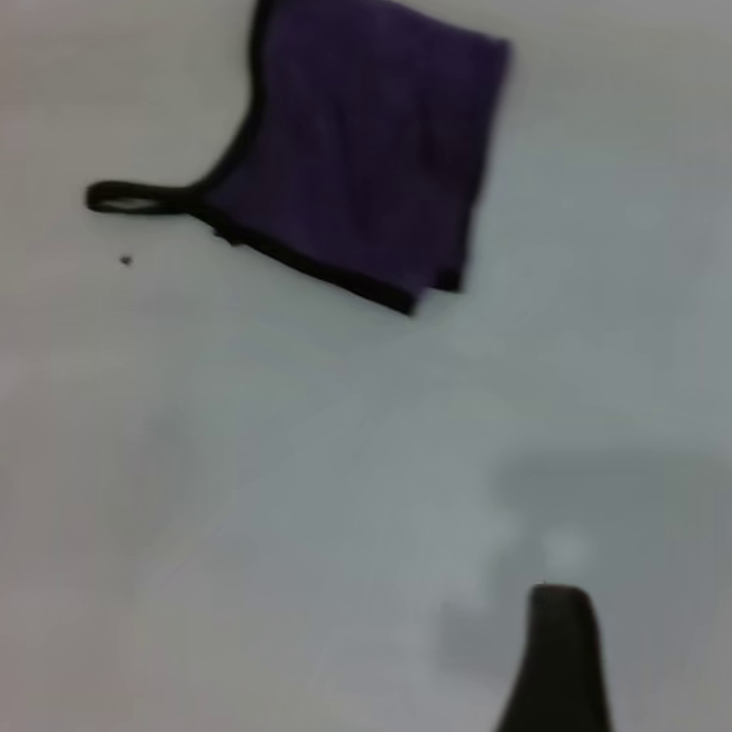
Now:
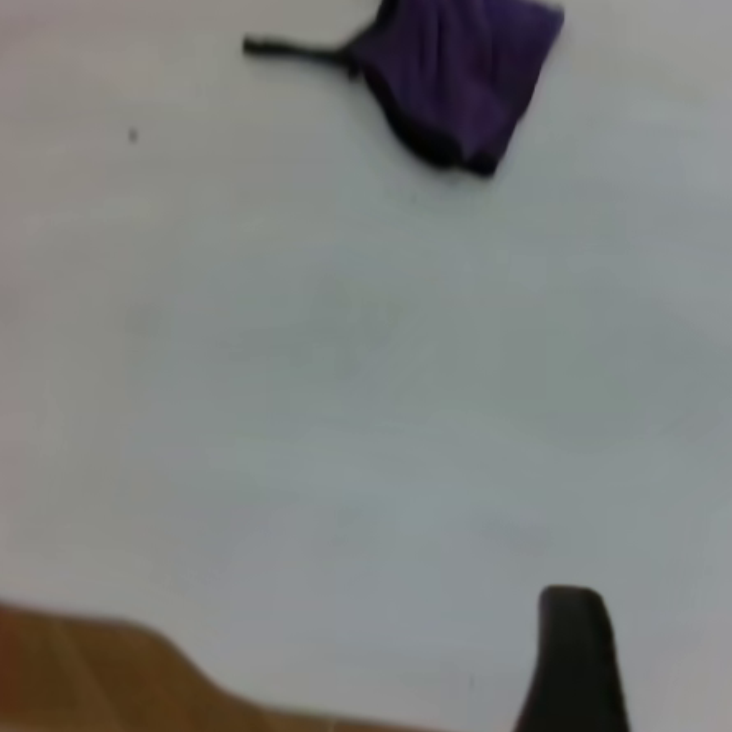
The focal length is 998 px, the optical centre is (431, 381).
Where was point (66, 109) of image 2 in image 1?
[48, 208]
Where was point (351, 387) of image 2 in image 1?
[373, 600]
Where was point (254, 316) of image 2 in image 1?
[265, 502]
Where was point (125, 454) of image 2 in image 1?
[117, 667]
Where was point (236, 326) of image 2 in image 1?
[244, 513]
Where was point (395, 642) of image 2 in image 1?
out of view
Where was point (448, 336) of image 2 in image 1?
[492, 541]
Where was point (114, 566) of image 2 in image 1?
out of view
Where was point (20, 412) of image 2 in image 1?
[2, 607]
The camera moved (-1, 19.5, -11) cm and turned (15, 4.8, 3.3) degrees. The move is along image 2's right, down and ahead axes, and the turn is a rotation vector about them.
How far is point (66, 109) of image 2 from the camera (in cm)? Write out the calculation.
In image 1: (48, 208)
Lens distortion: small
Corrected for the turn = (48, 208) rotated by (-15, -4.8, -3.3) degrees = (-50, 495)
Parallax in y = 495 - 109 = 386 px
Pixels from centre = 495 - 381 = 114 px
Depth = (focal length · move down - pixels from centre · move ahead) / parallax = (998 · 19.5 - 114 · (-11)) / 386 = (19461 - (-1254)) / 386 = 20715 / 386 = 53.7 cm
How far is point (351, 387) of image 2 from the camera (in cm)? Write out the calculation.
In image 1: (373, 600)
Lens distortion: small
Corrected for the turn = (373, 600) rotated by (-15, -4.8, -3.3) degrees = (300, 907)
Parallax in y = 907 - 387 = 520 px
Pixels from centre = 907 - 381 = 526 px
Depth = (focal length · move down - pixels from centre · move ahead) / parallax = (998 · 19.5 - 526 · (-11)) / 520 = (19461 - (-5786)) / 520 = 25247 / 520 = 48.6 cm
